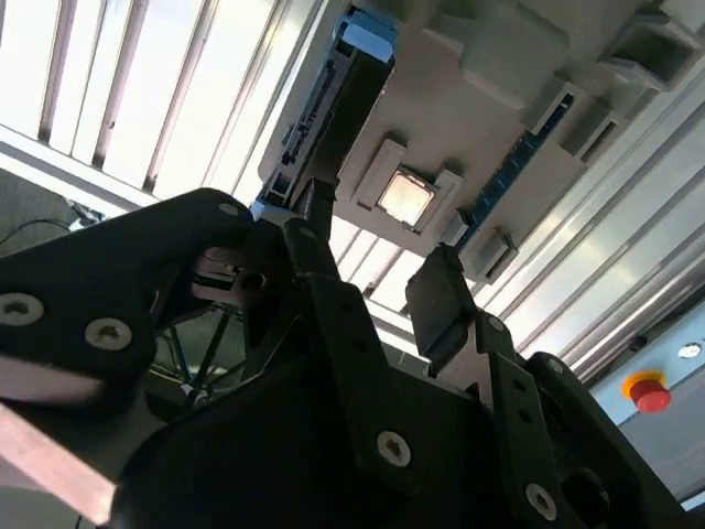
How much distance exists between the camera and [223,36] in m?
0.285

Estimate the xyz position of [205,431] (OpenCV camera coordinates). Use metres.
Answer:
(-0.020, 0.024, 0.061)

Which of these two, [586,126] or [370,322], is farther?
[586,126]

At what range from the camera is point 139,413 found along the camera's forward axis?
0.065 metres

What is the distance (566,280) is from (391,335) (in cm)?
16.2

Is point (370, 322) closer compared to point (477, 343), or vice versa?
point (370, 322)

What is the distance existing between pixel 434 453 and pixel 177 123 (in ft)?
1.011

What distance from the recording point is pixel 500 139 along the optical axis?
305mm

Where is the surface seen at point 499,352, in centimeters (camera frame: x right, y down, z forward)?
(3.7, 2.2, 10.9)

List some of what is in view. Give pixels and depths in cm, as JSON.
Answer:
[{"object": "disk", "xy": [329, 105], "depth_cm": 15.7}, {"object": "red button", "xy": [648, 391], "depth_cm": 37.4}]

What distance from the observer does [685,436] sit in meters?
0.429

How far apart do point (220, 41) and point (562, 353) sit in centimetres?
39.7

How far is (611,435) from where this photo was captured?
0.314 ft

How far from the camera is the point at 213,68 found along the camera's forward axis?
0.968 ft

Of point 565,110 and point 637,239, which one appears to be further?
point 637,239

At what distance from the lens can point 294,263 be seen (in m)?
0.100

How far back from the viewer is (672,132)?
1.012ft

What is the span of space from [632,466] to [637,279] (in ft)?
1.128
